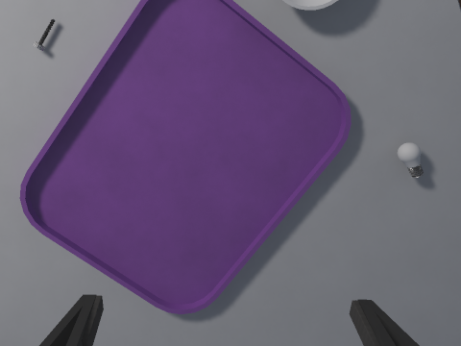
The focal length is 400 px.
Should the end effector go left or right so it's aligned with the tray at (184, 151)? Left
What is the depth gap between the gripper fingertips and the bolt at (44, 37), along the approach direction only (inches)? 10.8 in
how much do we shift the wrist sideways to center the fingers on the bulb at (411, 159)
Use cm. Right 19.1 cm
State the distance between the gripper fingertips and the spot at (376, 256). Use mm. 347 mm
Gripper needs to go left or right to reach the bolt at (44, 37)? Left
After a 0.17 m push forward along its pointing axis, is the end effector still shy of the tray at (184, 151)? Yep
